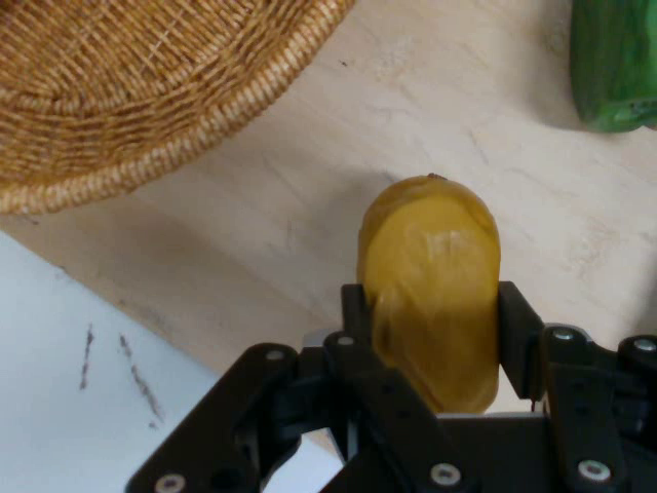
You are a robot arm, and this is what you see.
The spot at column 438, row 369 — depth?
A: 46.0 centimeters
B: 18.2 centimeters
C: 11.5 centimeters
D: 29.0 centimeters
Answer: B
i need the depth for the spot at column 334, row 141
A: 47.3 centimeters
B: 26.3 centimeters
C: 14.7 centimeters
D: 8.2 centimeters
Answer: B
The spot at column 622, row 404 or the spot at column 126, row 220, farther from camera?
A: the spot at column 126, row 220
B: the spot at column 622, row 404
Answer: A
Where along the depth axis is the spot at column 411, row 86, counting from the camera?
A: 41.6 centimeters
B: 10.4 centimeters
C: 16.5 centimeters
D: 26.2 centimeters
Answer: D
